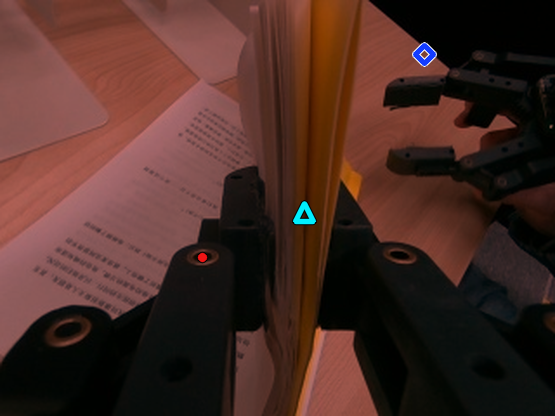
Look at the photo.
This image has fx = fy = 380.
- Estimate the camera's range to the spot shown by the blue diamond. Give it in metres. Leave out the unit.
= 0.506
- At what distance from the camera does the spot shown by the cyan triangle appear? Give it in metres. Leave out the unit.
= 0.078
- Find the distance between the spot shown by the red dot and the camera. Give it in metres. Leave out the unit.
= 0.079
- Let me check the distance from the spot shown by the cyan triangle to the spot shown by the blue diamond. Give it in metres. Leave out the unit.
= 0.509
